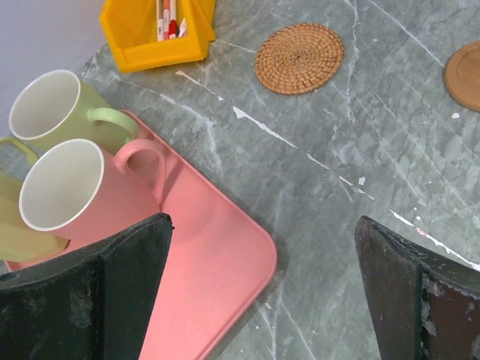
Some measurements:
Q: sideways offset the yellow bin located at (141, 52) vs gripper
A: 164 millimetres left
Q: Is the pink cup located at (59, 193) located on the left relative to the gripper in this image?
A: yep
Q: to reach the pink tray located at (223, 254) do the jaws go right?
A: nope
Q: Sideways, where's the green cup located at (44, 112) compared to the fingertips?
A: 239 millimetres left
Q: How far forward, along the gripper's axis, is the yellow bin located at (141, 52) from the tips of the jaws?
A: about 298 millimetres
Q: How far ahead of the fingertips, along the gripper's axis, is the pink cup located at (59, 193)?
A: about 95 millimetres
